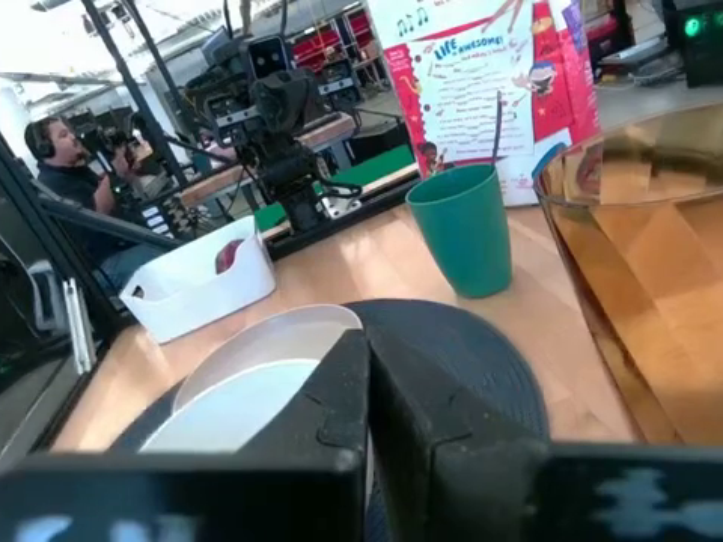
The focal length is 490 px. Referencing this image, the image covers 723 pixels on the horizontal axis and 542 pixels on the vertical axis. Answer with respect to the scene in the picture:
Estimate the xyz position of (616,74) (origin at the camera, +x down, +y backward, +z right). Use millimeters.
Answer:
(-1675, -4355, 2161)

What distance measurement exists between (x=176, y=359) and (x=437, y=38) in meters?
0.474

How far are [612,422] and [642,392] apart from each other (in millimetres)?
77

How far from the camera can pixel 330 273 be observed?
63.2cm

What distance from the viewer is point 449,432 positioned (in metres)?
0.062

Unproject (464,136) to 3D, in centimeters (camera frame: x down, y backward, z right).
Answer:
(-15.7, -58.1, 11.8)

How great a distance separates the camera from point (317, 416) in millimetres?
65

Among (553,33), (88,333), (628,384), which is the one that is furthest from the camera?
(88,333)

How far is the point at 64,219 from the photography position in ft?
2.322

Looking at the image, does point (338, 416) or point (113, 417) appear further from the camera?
point (113, 417)

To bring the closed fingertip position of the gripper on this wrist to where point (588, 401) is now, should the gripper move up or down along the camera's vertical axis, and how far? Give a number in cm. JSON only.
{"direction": "down", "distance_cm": 6.0}

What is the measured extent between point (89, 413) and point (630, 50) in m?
5.148

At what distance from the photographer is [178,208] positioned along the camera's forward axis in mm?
2103

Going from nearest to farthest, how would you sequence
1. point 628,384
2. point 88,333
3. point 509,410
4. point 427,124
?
point 628,384, point 509,410, point 427,124, point 88,333

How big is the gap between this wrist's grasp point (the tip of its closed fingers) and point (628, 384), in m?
0.167

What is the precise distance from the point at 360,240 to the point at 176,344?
11.31 inches

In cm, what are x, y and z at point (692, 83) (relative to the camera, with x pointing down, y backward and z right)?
(-124.7, -344.4, 218.5)

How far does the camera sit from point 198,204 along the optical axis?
2.027 meters

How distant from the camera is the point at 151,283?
2.294 ft

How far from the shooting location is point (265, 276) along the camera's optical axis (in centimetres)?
64.2

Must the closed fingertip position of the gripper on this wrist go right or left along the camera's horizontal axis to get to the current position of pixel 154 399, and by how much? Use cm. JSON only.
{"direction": "left", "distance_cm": 22.7}

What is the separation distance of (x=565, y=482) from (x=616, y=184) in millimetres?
219

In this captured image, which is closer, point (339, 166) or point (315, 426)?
point (315, 426)

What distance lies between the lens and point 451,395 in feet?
0.236

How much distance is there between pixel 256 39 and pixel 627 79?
435.9 cm

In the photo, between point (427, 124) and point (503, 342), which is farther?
point (427, 124)

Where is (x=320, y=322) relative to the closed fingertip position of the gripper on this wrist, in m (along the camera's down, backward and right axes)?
(0.034, -0.383, -0.043)
